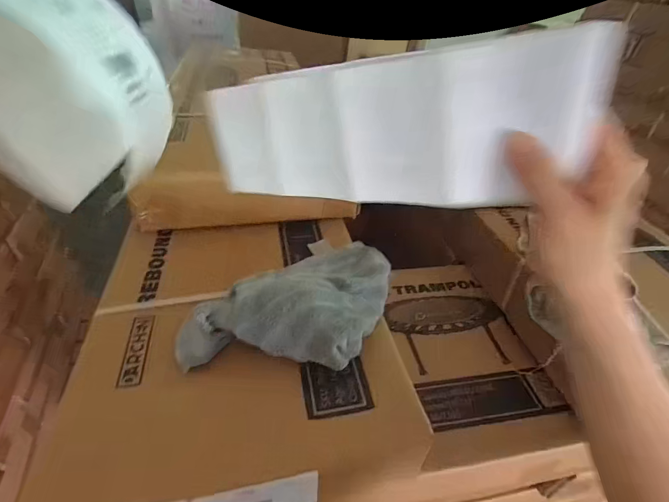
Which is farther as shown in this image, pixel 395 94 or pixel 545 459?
pixel 545 459

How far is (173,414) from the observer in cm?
32.8

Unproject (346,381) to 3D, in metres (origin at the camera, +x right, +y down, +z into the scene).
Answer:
(0.012, 0.129, 0.350)

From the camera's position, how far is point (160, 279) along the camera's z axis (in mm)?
444

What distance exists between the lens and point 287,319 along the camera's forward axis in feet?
1.10

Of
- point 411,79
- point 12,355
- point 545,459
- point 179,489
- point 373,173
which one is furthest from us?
point 12,355

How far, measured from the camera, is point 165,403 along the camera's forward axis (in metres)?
0.33

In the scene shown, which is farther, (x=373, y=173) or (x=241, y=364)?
(x=241, y=364)

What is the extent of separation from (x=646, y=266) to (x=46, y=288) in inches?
74.48

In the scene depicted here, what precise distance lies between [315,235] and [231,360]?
234mm

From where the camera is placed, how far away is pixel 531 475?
43.3 cm

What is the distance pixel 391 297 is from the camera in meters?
0.58

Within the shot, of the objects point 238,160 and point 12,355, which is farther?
point 12,355

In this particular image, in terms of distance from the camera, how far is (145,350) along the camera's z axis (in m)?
0.36

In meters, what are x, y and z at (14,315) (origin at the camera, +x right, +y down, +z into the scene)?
(-1.122, 0.227, 1.239)

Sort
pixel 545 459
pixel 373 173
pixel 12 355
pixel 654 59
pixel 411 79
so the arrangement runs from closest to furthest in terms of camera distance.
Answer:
pixel 411 79 → pixel 373 173 → pixel 545 459 → pixel 12 355 → pixel 654 59

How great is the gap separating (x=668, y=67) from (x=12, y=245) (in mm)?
2426

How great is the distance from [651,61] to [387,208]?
4.460 ft

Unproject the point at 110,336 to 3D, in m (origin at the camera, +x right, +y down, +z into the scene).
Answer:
(-0.233, 0.088, 0.367)

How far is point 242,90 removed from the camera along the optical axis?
32.3 centimetres

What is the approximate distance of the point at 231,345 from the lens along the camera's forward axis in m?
0.36

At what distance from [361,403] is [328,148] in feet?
0.77
